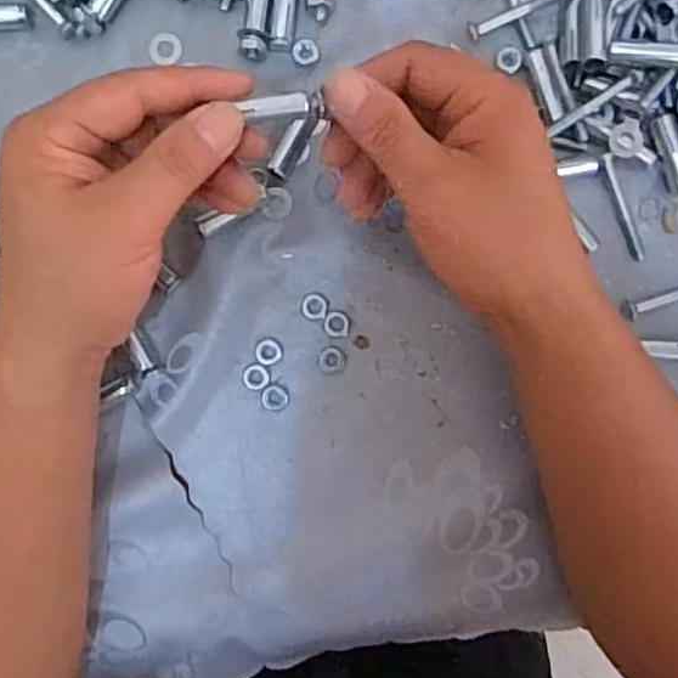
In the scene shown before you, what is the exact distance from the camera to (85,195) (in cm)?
26.4

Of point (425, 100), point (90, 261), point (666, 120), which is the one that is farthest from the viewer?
point (666, 120)

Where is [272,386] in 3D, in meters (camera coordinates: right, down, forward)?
(-0.034, 0.024, 0.367)

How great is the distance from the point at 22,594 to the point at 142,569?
7.0cm

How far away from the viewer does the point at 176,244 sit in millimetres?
365

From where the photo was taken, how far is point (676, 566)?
300 millimetres

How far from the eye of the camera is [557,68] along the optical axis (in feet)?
1.213

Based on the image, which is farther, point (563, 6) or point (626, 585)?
point (563, 6)

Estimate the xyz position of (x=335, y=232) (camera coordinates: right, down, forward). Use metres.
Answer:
(-0.002, -0.054, 0.368)

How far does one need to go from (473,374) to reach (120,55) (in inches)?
9.56

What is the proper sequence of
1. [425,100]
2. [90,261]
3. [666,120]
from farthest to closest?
[666,120], [425,100], [90,261]

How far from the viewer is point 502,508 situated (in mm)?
370

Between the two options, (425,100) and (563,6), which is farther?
(563,6)

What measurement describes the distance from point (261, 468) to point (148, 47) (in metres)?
0.221

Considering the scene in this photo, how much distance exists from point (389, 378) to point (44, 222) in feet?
0.600

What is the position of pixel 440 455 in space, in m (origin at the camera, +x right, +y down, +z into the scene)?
(0.052, 0.060, 0.372)

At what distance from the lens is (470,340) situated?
37.0cm

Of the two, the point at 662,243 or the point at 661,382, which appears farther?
the point at 662,243

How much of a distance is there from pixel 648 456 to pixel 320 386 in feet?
0.513

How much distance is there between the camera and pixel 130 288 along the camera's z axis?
0.278 m

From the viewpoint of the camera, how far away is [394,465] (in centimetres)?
37.2

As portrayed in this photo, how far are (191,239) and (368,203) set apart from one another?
0.312 feet

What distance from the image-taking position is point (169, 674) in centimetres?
37.4
